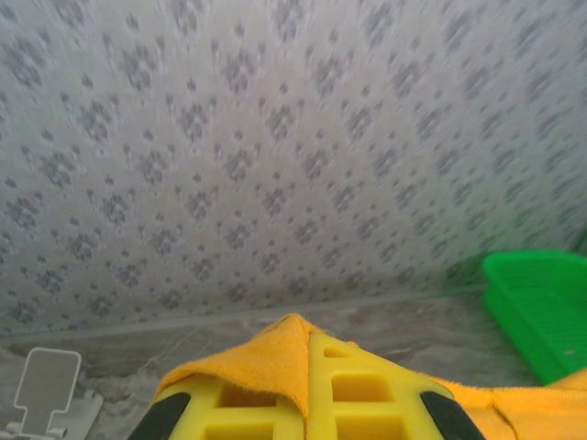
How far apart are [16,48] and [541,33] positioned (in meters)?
0.663

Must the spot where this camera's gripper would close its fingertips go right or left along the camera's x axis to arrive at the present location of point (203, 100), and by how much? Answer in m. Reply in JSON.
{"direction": "left", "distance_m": 0.121}

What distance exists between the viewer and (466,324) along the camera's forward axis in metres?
0.700

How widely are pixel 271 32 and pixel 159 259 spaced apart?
1.243ft

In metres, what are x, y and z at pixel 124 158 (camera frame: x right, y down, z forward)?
(-0.229, -0.082, 0.472)

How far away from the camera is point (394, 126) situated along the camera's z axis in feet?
1.768

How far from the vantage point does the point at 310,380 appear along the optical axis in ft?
0.220

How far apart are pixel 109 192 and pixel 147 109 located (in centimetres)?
13.3

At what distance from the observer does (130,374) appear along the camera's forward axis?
1.805 ft

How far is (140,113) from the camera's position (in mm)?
445

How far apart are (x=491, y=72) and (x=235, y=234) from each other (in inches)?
18.08

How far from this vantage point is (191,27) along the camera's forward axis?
1.327ft

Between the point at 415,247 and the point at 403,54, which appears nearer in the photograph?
the point at 403,54

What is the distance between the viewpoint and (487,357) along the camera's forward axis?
641 millimetres

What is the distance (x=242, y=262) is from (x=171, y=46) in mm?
352

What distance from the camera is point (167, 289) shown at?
2.037 feet

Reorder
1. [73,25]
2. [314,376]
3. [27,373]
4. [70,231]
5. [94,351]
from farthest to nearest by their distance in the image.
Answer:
1. [94,351]
2. [70,231]
3. [27,373]
4. [73,25]
5. [314,376]

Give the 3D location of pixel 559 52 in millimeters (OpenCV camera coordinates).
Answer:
(390, -251, 531)

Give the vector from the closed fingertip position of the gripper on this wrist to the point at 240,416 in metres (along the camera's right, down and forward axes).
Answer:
(-0.011, -0.003, -0.035)

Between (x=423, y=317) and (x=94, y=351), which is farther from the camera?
(x=423, y=317)

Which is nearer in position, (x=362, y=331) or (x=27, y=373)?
(x=27, y=373)

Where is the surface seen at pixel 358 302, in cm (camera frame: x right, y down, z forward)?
(12.1, 16.3, 72.2)

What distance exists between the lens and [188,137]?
0.477 m

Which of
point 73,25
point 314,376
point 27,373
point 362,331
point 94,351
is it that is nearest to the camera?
point 314,376

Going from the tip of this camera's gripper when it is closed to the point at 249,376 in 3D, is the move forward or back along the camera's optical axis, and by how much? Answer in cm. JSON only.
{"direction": "back", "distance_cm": 2.4}

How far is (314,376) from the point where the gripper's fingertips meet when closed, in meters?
0.025

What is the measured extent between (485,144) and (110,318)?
711 millimetres
